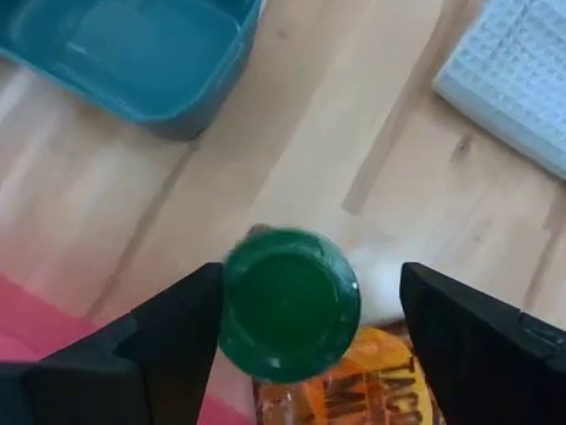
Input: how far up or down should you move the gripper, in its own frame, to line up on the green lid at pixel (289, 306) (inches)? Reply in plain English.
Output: About 0.3 inches down.
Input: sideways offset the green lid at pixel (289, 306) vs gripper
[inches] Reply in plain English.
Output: 0.3 inches left, roughly.
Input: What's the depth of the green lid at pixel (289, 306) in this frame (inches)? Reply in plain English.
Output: The green lid at pixel (289, 306) sits about 4.3 inches away.
